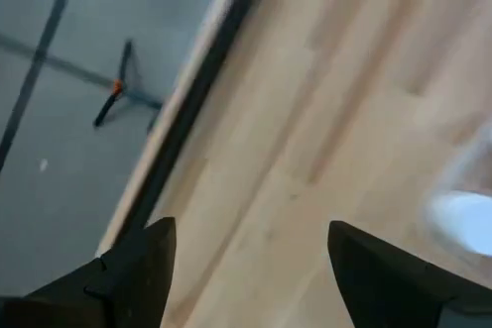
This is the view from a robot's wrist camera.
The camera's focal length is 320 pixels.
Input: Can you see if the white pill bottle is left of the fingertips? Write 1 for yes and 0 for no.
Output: 0
